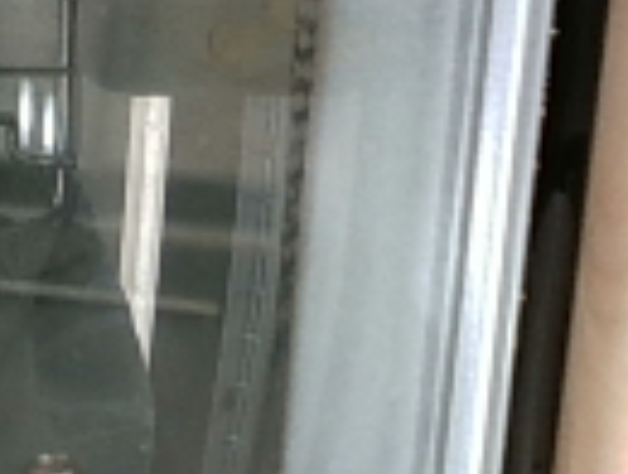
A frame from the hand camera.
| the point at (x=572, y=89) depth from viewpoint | 0.199 m |
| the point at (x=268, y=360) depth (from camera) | 0.163 m |
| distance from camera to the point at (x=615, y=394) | 0.182 m |
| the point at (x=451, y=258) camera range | 0.160 m |
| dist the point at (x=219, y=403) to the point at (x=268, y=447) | 0.007 m |
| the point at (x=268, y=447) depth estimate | 0.162 m |
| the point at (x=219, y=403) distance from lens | 0.164 m |
